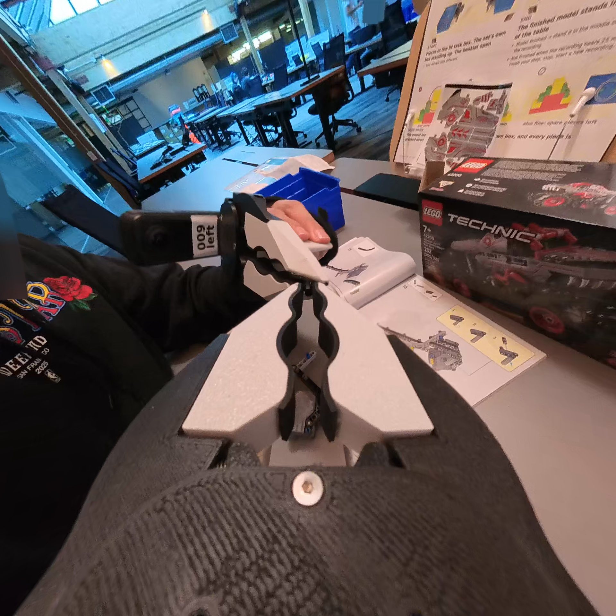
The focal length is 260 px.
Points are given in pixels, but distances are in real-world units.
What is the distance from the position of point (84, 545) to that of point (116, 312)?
16.37 inches

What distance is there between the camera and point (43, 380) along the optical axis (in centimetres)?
27.0

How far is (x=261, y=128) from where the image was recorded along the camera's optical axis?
410.3 centimetres

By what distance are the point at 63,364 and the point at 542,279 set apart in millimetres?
515

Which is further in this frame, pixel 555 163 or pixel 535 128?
pixel 535 128

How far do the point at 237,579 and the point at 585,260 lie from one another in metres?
0.305

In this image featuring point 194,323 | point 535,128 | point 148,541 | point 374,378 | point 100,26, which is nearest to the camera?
point 148,541

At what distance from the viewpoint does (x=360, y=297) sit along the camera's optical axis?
40.2cm

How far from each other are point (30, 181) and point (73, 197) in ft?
16.562

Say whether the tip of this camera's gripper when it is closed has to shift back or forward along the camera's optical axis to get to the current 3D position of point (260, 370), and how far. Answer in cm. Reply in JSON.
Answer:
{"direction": "back", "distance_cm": 7.3}

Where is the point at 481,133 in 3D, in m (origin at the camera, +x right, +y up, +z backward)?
(0.232, 0.233, -0.346)

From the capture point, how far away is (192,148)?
8.952ft

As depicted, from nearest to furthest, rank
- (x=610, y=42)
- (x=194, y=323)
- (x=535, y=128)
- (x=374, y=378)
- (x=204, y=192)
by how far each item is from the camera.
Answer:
1. (x=374, y=378)
2. (x=610, y=42)
3. (x=535, y=128)
4. (x=194, y=323)
5. (x=204, y=192)

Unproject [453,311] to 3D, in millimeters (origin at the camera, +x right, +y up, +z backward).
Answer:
(196, -4, -348)

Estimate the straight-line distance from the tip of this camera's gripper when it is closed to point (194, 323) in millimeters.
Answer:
357

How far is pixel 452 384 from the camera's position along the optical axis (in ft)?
0.938

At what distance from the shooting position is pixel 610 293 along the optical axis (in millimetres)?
211

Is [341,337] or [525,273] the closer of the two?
[341,337]

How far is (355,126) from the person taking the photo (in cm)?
357.9

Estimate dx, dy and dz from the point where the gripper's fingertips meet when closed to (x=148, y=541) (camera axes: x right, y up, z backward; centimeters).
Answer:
(-2.7, -5.3, 11.0)

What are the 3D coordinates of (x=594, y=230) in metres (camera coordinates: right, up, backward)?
(0.217, 0.059, -0.196)

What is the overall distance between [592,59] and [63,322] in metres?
0.639

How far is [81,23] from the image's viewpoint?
14.914 ft

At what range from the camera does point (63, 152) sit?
495.4cm

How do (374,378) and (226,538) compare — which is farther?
(374,378)

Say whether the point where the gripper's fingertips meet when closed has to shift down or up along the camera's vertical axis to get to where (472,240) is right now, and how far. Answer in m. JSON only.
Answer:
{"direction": "up", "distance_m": 0.062}

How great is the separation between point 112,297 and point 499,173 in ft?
1.740
